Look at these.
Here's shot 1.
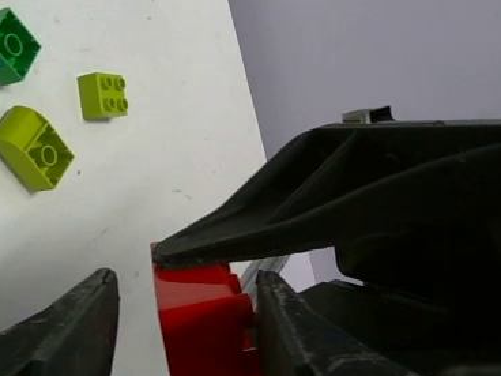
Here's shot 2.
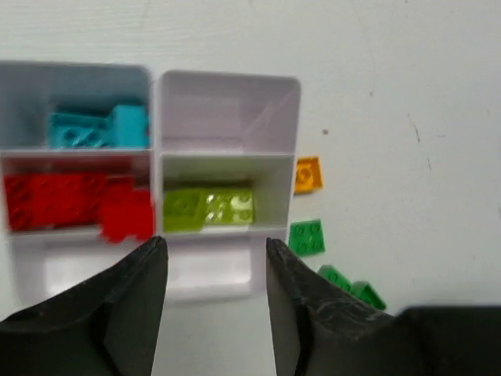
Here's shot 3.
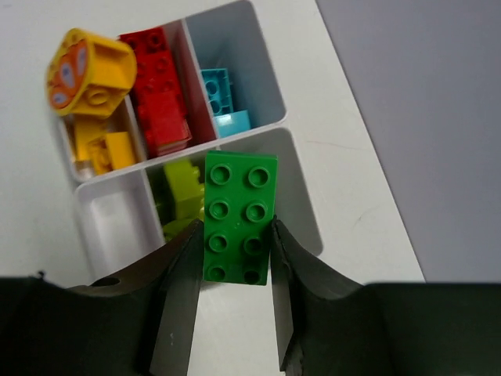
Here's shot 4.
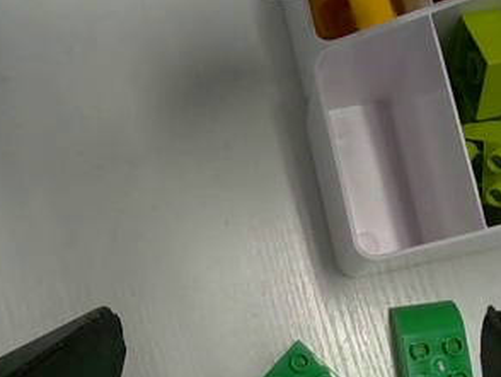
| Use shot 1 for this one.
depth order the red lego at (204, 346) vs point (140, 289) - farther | Point (140, 289) |
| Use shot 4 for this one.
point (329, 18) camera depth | 30.9 centimetres |
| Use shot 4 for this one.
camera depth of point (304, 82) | 35.2 centimetres |
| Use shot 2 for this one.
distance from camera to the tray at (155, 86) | 22.9 centimetres |
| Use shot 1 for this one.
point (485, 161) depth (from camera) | 13.7 centimetres |
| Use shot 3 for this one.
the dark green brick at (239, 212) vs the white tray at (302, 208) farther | The white tray |
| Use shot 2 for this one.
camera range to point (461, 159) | 44.6 centimetres |
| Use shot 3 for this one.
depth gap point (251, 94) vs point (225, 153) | 11.7 centimetres |
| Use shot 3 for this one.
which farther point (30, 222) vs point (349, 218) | Point (349, 218) |
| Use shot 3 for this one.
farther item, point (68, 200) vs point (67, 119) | Point (68, 200) |
